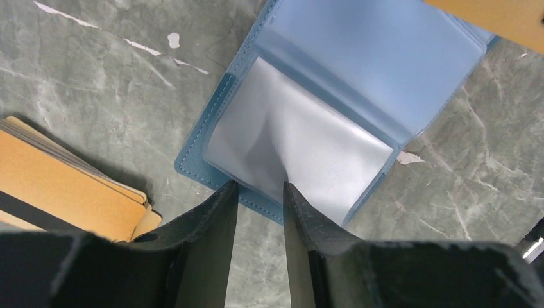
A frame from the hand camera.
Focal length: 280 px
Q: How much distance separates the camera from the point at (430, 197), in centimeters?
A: 17.5
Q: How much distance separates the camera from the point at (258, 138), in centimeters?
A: 14.3
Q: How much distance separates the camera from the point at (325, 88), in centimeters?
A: 13.8
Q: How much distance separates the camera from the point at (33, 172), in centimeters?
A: 14.5
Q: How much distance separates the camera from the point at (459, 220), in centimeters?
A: 18.3
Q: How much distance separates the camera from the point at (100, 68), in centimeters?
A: 13.6
